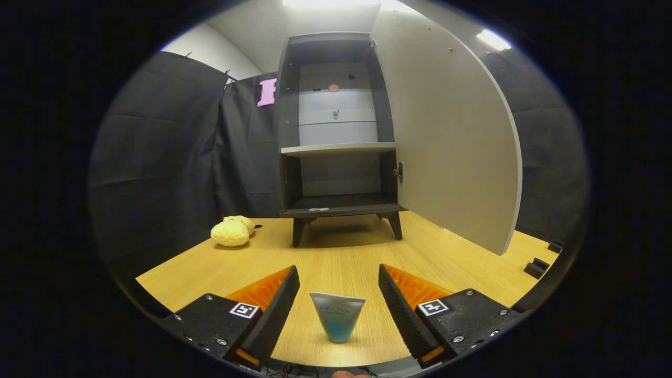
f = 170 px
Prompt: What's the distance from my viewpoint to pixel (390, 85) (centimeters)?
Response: roughly 38.9 cm

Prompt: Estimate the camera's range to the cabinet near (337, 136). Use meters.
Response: roughly 0.693 m

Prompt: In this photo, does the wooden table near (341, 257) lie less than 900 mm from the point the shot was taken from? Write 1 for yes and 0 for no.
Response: 1

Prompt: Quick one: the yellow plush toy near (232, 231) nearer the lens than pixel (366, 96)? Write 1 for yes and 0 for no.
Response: 1

